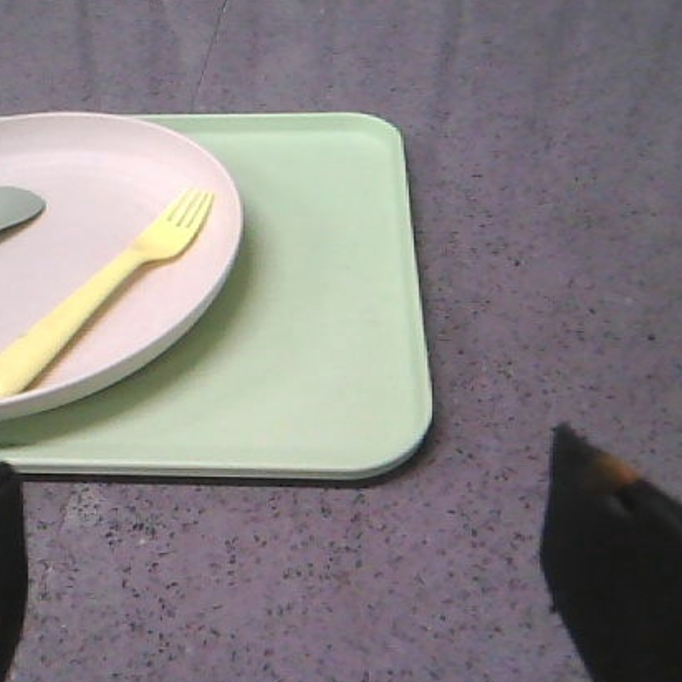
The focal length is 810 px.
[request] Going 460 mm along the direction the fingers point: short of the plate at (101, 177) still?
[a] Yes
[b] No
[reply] b
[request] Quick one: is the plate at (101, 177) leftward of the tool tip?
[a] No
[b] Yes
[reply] b
